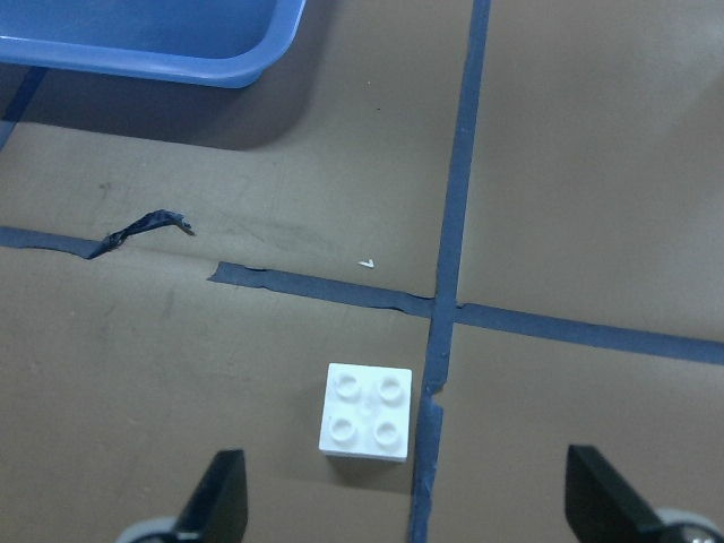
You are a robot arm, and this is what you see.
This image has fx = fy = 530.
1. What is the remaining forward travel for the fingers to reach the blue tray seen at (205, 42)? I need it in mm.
153
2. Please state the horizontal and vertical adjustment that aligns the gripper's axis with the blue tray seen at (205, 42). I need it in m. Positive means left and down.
(0.103, -0.173)
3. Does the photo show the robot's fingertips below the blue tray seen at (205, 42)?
yes
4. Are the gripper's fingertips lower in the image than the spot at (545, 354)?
yes
